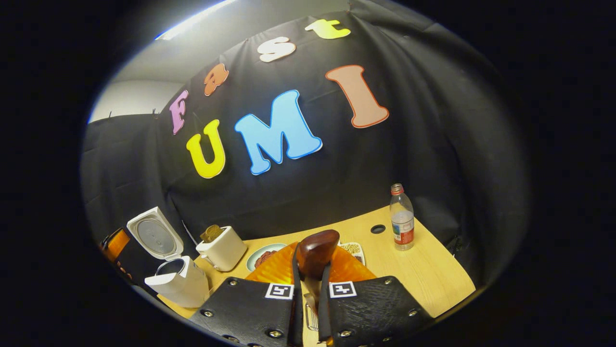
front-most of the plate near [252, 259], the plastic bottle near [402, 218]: The plastic bottle
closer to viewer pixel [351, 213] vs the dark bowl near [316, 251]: The dark bowl near [316, 251]
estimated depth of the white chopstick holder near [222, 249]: 20.0 inches
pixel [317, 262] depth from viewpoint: 3.6 inches
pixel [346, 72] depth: 18.3 inches
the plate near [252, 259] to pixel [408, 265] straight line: 23.1 inches
